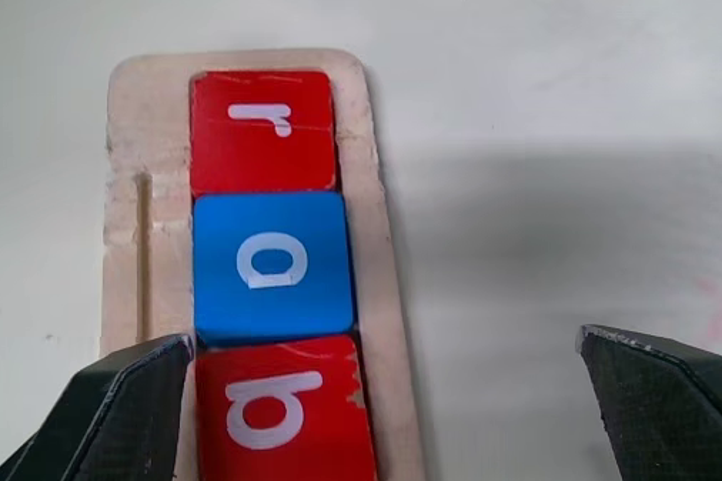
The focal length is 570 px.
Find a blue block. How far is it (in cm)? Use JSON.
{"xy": [271, 250], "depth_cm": 11.8}
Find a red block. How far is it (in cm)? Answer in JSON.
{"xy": [287, 446], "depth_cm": 10.4}
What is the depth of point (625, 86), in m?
0.15
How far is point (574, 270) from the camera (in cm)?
13.2
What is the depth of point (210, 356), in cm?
11.0
